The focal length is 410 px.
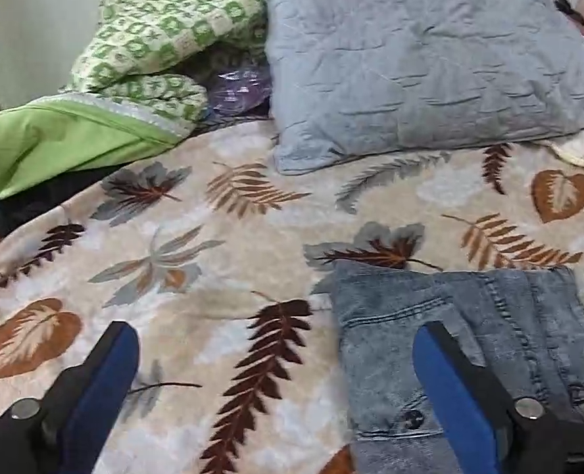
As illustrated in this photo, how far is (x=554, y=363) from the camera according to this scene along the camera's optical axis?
26.1 cm

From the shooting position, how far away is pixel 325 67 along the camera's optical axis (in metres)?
0.604

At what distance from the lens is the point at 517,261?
424 mm

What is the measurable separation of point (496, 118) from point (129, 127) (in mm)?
590

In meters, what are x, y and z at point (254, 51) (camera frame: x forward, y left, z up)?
(0.784, 0.076, 0.389)

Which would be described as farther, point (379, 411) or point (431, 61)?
point (431, 61)

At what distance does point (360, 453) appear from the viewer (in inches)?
10.22

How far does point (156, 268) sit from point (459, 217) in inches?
15.41

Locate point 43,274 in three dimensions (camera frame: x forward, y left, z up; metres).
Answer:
(0.473, 0.336, -0.054)

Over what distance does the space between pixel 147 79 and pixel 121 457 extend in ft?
1.954

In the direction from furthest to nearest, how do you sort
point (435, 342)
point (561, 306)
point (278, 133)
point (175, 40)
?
point (278, 133) > point (175, 40) > point (561, 306) > point (435, 342)

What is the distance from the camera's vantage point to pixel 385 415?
26.5 cm

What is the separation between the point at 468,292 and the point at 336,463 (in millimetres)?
179

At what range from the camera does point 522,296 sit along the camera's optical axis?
0.314m

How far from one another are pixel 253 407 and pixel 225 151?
472 mm

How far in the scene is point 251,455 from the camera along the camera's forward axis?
0.283 meters

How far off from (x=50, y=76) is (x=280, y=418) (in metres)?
1.142

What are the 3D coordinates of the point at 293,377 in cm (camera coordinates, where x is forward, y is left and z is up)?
(34.0, -0.2, -12.3)

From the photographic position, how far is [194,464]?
0.277m

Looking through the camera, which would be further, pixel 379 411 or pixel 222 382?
pixel 222 382

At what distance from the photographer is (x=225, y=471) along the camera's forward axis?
27.3cm

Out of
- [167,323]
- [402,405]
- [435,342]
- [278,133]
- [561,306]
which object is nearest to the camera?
[435,342]
